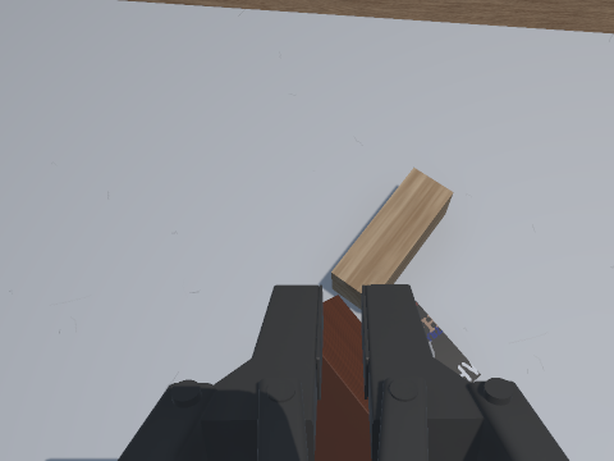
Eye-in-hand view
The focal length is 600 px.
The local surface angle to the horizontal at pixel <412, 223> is 0°.
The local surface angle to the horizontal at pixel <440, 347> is 0°.
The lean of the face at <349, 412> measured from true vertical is 38°.
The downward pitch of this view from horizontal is 67°.
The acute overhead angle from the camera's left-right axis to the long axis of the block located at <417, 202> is 52°.
